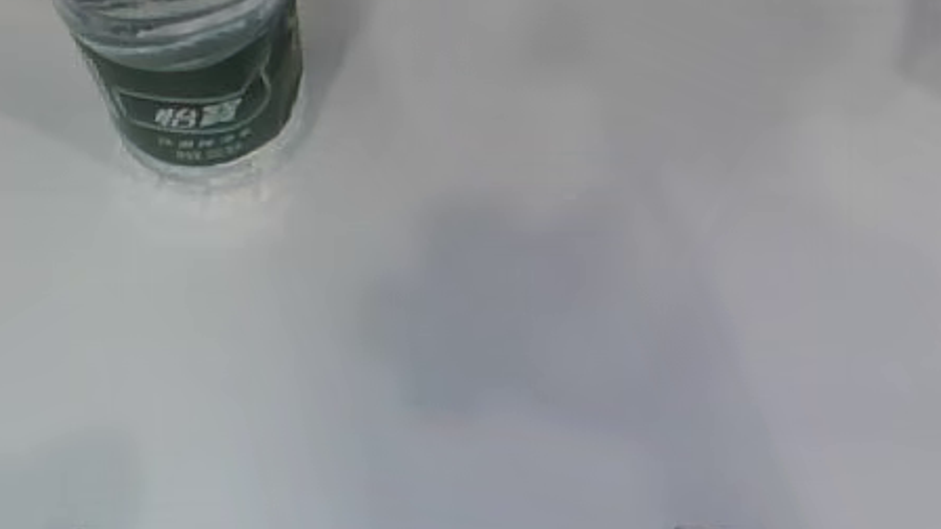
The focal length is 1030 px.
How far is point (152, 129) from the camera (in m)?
0.288
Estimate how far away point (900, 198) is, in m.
0.333
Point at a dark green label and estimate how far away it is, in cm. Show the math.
Pixel: (194, 116)
Endpoints: (112, 115), (301, 62)
Size in the image = √((301 − 112)² + (115 − 62)²) = 196 px
True size ≈ 5.5 cm
Distance from the camera = focal length × true size / size in the image = 1030 × 5.5 / 196 = 28.9 cm
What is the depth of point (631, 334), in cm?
32.0
